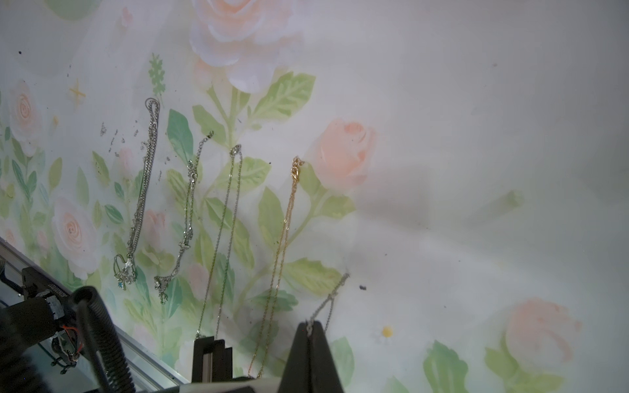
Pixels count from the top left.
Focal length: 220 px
Question: Give the depth of pixel (x=489, y=241) relative to the camera. (Unit: centimeters) Just the number.
Answer: 13.9

Question: how far away is pixel (x=52, y=179) from the camera in this shot
(Unit: centimeters) Just the number.
Answer: 31.9

Question: What's the depth to pixel (x=363, y=60) in centimeters? Just the number.
Answer: 15.1

Question: If I'm looking through this camera, how far away is pixel (x=460, y=164) in centimeters? Just the number.
Answer: 13.9

